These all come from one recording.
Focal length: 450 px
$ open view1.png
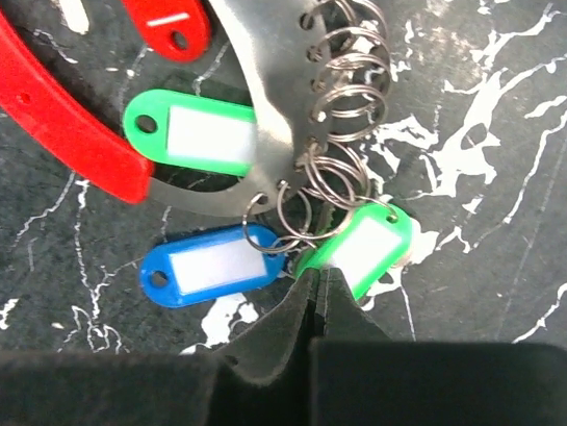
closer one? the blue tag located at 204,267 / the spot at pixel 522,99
The spot at pixel 522,99.
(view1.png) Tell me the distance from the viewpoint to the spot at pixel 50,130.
Approx. 14.3 cm.
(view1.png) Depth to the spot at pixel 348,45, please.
Approx. 12.6 cm.
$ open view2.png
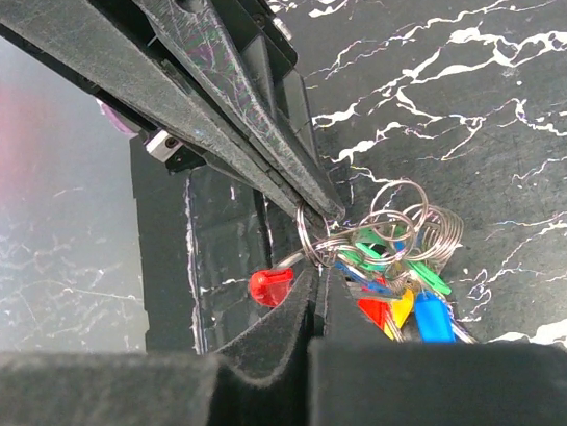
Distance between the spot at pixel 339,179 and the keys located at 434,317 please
Approx. 12.8 cm.
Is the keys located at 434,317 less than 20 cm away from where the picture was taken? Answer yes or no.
No.
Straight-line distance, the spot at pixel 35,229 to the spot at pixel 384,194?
Approx. 37.0 cm.
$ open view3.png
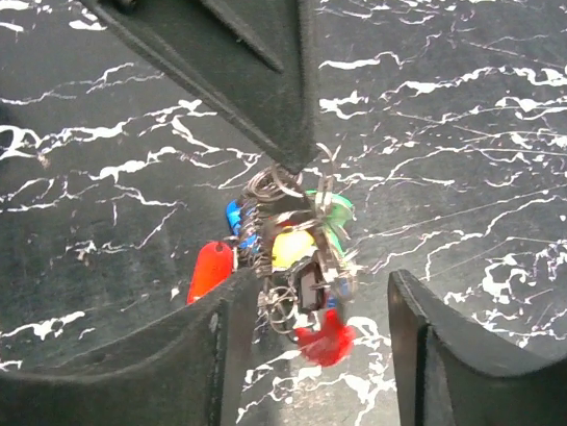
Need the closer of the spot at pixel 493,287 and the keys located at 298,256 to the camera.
The keys located at 298,256.
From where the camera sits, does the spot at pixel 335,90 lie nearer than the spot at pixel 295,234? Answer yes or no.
No.
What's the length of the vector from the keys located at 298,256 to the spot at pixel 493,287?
Approx. 22.4 cm.
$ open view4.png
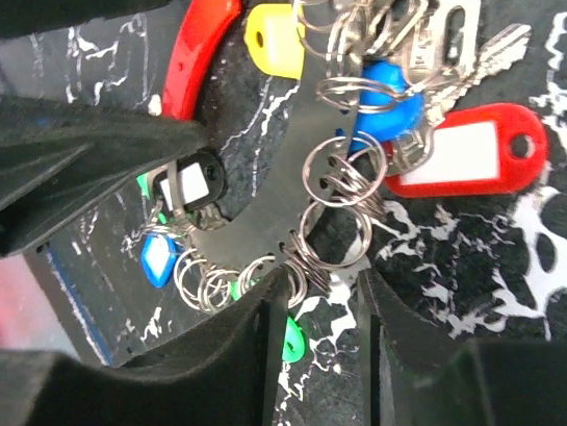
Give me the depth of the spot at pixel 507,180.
Approx. 10.6 cm.
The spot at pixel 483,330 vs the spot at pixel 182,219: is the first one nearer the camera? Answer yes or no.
Yes.
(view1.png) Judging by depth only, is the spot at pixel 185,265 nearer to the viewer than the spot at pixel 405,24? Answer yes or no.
No.
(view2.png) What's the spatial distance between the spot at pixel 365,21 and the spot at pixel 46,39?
Approx. 28.9 cm.
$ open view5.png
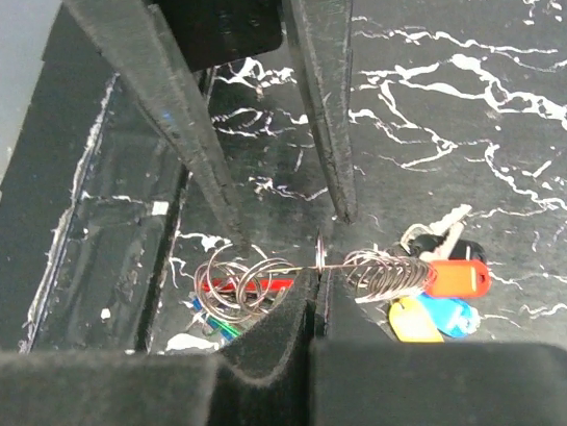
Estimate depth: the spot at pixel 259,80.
Approx. 33.8 cm.
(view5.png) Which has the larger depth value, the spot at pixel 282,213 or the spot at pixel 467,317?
The spot at pixel 282,213.
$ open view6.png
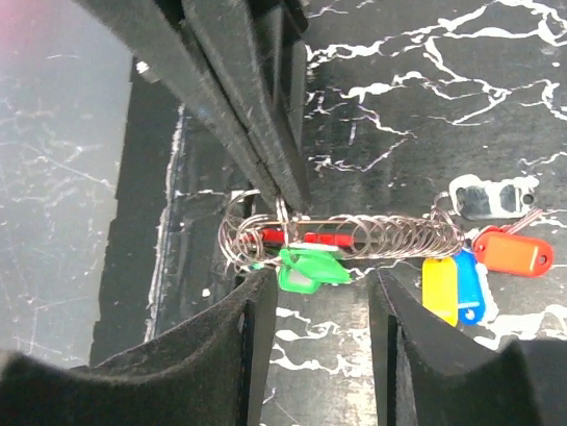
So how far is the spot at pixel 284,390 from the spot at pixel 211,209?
Approx. 14.3 cm.
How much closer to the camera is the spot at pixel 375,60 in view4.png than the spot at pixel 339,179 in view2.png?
22.0 cm.
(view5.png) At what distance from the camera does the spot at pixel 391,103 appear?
Approx. 31.7 cm.
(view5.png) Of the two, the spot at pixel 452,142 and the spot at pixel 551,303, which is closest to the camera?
The spot at pixel 551,303.
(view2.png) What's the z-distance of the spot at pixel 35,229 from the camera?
Approx. 49.7 cm.
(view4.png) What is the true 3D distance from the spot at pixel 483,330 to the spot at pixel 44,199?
Approx. 15.0 cm.
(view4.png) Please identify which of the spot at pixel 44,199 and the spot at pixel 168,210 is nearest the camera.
The spot at pixel 44,199.
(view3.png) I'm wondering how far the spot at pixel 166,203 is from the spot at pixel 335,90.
Approx. 17.1 cm.
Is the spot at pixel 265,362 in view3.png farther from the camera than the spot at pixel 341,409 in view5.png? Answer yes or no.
Yes.
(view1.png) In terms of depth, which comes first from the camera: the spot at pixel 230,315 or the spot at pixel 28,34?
The spot at pixel 28,34.
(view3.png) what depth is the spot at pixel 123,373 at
Approx. 6.4 cm.
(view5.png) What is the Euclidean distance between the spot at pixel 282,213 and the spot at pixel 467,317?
Approx. 13.3 cm.
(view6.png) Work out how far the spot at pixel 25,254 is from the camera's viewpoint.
Approx. 41.9 cm.
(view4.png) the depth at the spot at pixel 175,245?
Approx. 23.0 cm.
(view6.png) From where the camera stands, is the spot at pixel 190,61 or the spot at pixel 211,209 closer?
The spot at pixel 190,61.
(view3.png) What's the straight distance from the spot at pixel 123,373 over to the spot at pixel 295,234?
Approx. 10.6 cm.
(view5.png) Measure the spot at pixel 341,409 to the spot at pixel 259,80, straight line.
Approx. 32.7 cm.
